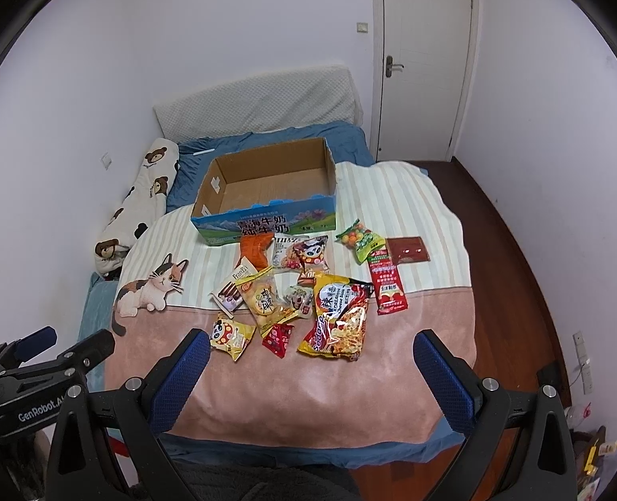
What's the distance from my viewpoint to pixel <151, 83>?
Close to 49.1 inches.

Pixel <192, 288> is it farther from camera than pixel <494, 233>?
no

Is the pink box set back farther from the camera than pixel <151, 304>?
I don't see the pink box anywhere in the frame.

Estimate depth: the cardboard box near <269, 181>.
I'd estimate 28.0 inches.

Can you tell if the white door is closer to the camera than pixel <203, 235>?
no

